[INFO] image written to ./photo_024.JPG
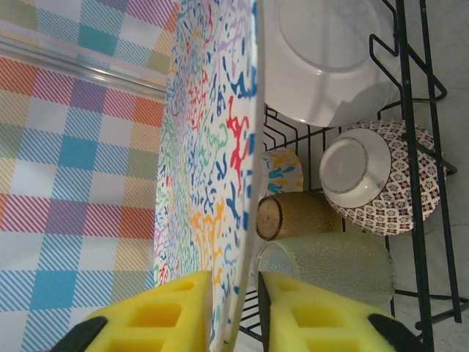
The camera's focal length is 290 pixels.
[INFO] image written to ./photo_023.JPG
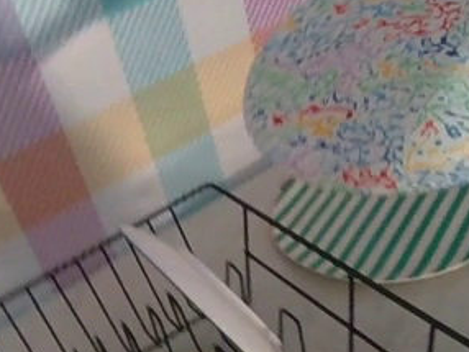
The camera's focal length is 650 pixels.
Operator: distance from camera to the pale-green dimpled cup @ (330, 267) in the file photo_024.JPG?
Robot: That's 23.2 cm.
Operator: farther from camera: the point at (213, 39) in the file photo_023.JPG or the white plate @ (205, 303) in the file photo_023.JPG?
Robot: It's the point at (213, 39) in the file photo_023.JPG.
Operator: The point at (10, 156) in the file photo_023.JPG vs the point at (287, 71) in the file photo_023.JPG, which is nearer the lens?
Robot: That's the point at (287, 71) in the file photo_023.JPG.
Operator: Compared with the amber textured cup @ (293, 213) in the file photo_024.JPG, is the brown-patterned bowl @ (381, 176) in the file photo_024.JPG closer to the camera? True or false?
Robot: true
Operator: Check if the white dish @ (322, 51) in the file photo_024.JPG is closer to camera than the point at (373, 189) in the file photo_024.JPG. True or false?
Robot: false
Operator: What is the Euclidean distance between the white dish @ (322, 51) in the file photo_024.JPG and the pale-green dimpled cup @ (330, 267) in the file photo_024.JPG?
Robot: Close to 20.3 cm.
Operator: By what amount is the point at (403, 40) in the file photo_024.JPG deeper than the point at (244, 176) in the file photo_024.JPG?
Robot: My estimate is 12.0 cm.
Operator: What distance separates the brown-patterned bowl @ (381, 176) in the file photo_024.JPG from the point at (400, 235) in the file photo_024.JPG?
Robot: That's roughly 8.9 cm.
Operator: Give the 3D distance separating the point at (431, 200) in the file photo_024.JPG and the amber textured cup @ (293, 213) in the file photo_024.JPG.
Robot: About 12.2 cm, straight-line.
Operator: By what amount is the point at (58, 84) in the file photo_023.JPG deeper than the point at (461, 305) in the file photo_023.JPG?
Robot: 9.3 cm.
